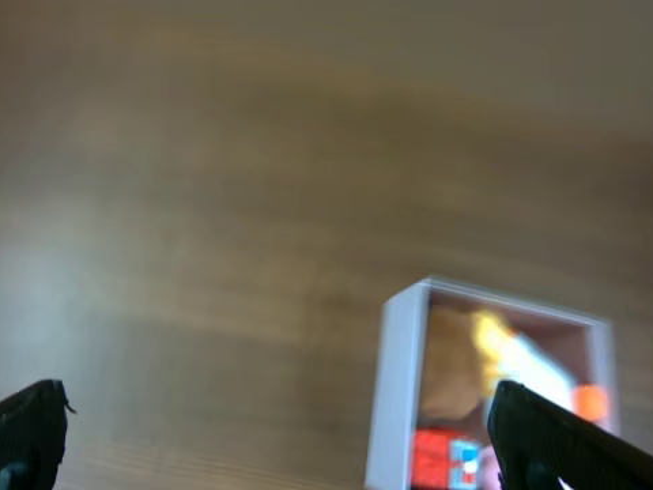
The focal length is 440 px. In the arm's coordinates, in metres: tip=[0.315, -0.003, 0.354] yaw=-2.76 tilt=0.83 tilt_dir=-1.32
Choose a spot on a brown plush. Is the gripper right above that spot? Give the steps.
Brown plush: at (450, 392)
Where the gripper would land: (226, 413)
Error right in the picture ≈ 0.198 m
Error up in the picture ≈ 0.018 m
Picture right, in the arm's axes = (cos(yaw), sin(yaw)) = (cos(-2.76), sin(-2.76)) = (-0.928, -0.372)
Picture up, in the arm's axes = (-sin(yaw), cos(yaw)) = (0.372, -0.928)
Move = error right × picture right + error up × picture up = 0.198 × (-0.928, -0.372) + 0.018 × (0.372, -0.928) = (-0.177, -0.090) m
Goal = tip + move = (0.315, -0.003) + (-0.177, -0.090) = (0.138, -0.093) m
Length of the move = √((-0.177)² + (-0.090)²) = 0.199 m
Lined up (within 0.02 m)? 0.199 ≥ 0.02, so no
